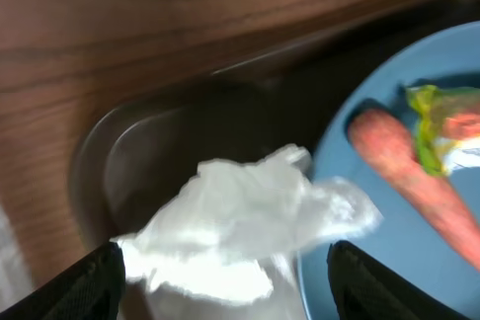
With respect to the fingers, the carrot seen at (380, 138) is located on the right.
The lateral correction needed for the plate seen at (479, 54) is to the right.
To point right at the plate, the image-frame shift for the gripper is up.
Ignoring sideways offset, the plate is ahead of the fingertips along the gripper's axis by 4.0 inches.
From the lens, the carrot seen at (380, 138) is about 6.4 inches away.
